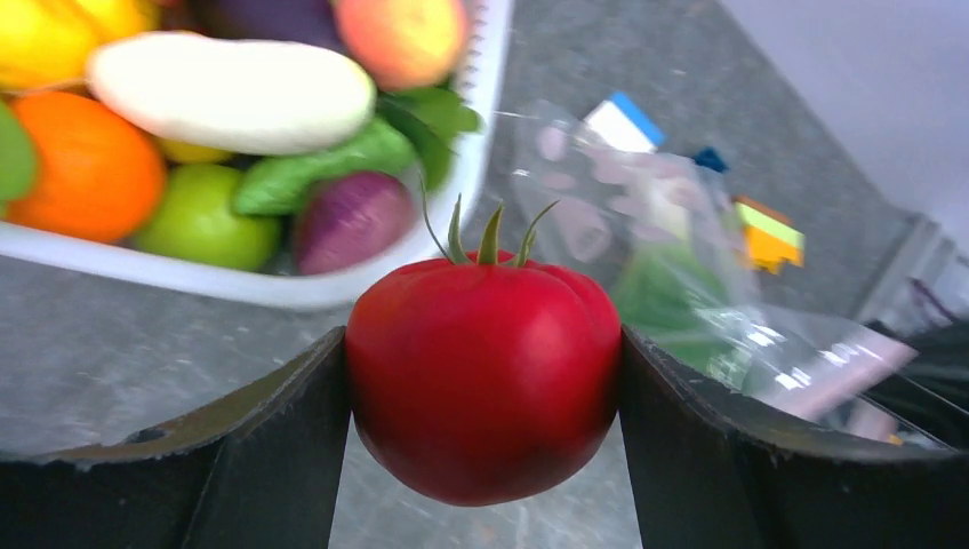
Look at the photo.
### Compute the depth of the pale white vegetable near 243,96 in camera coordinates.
9.6 in

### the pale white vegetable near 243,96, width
2.1 in

